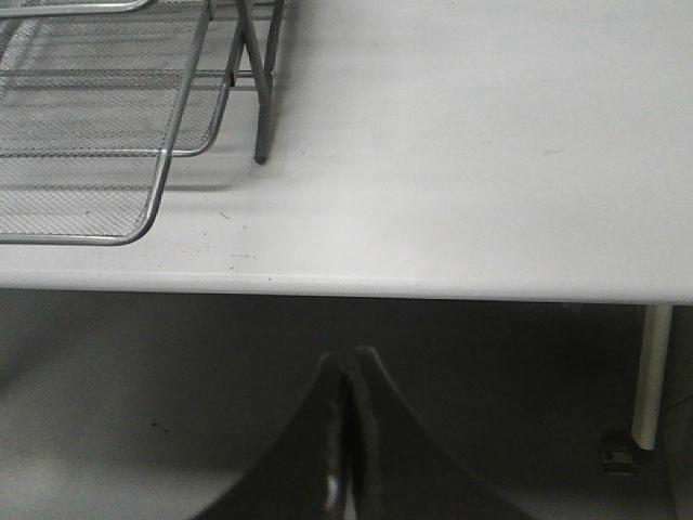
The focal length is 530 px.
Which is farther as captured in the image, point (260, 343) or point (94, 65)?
point (260, 343)

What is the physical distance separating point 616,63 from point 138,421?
1.089 meters

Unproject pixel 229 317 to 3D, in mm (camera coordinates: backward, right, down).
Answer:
(-1211, -259, 160)

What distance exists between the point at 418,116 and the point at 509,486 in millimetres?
779

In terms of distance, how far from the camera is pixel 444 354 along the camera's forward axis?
1083mm

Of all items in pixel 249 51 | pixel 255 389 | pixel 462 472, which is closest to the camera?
pixel 462 472

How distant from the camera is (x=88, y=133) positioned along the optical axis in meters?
0.480

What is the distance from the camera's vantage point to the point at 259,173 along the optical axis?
458mm

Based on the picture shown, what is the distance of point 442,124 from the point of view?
46.7 centimetres

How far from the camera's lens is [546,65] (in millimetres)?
489

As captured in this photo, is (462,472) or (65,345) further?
(65,345)

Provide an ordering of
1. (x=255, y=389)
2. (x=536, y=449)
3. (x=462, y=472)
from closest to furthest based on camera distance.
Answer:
(x=462, y=472)
(x=536, y=449)
(x=255, y=389)

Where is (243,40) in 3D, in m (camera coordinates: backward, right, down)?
(-0.434, -0.081, -0.167)

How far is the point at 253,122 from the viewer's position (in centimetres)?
48.6

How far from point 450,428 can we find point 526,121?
2.364 ft

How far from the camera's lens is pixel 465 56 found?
505 millimetres

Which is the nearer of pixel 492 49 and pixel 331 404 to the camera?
pixel 331 404

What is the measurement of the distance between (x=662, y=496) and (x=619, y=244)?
30.03 inches

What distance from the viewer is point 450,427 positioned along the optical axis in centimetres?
102.0

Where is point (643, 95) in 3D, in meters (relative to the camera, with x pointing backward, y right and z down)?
(-0.463, 0.259, -0.130)

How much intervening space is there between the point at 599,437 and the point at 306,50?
0.869 m

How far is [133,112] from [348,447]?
0.472m

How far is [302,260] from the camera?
0.414 meters
